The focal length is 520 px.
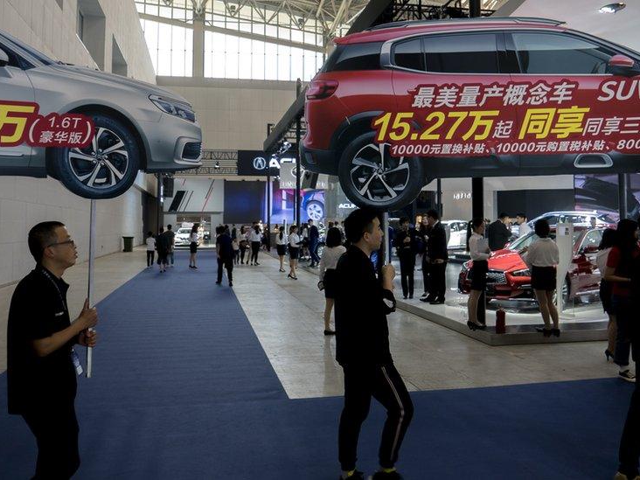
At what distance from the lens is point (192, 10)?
3887 cm

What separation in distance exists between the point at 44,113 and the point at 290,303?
19.2 ft

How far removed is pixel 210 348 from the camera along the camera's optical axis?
6190mm

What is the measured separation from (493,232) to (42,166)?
6419 millimetres

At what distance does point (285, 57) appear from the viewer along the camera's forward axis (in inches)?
1672

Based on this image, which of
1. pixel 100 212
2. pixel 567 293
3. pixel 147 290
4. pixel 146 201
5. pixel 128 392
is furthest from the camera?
pixel 146 201

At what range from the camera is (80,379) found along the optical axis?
491 centimetres

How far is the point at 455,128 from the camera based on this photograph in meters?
5.69

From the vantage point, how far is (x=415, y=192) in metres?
6.12

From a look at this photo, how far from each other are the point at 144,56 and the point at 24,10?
8338 millimetres

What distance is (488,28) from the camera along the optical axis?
6208mm

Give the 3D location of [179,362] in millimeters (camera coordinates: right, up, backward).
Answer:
(-1502, -1310, -5527)

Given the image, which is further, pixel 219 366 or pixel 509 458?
pixel 219 366

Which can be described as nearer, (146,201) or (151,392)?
(151,392)

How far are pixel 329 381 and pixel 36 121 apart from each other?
3.64 metres

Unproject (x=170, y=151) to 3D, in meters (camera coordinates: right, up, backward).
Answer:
(-1.64, 0.96, -5.63)

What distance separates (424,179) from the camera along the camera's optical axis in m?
6.22

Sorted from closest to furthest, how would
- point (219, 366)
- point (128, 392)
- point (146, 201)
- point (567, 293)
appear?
1. point (128, 392)
2. point (219, 366)
3. point (567, 293)
4. point (146, 201)

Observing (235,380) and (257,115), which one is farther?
(257,115)

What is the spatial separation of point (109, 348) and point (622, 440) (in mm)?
5262

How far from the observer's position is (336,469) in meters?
3.08

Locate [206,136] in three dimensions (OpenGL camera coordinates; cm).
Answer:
(-736, 670, -3356)

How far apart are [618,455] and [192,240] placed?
1496 centimetres
